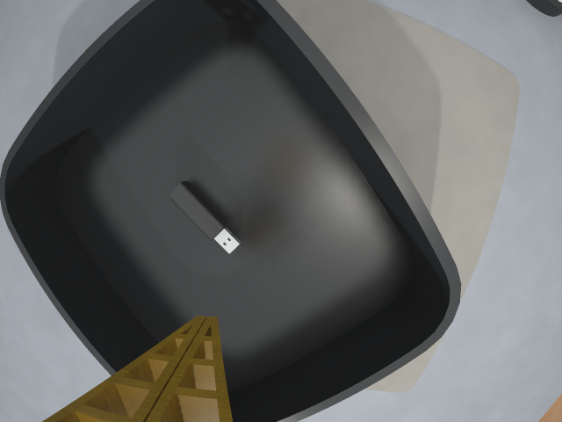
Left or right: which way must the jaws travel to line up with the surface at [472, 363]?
right
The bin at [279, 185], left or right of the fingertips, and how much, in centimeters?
right: 2.9
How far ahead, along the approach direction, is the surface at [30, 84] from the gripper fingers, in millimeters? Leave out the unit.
67
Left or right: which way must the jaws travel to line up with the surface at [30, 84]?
left
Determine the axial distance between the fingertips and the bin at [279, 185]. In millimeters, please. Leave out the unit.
57
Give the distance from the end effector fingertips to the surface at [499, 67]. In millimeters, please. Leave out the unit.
232
